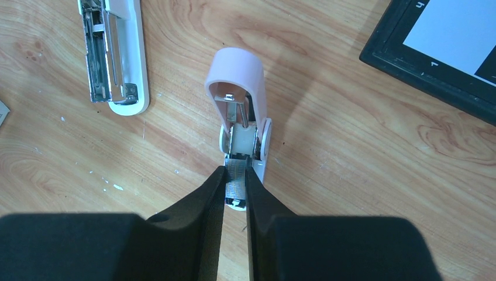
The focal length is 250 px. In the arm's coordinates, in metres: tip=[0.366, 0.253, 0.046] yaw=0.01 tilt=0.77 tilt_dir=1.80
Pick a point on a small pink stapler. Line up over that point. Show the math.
Small pink stapler: at (234, 83)
Where the gripper would land: (236, 170)
Offset right in the picture ≈ 0.012 m
Offset up in the picture ≈ 0.046 m
Picture right, in the arm's axes = (cos(yaw), sin(yaw)) = (cos(0.01), sin(0.01)) = (1.000, 0.010)
Picture up, in the arm's axes = (-sin(yaw), cos(yaw)) = (-0.010, 1.000)
Move = offset right * picture right + offset up * picture up = 0.012 * (1.000, 0.010) + 0.046 * (-0.010, 1.000) = (0.012, 0.046) m
Goal = tip + move = (0.366, 0.253) + (0.012, 0.046) = (0.378, 0.299) m
Distance to move = sqrt(0.012^2 + 0.046^2) = 0.048 m
Lined up already (within 0.02 m)? 0.048 >= 0.02, so no
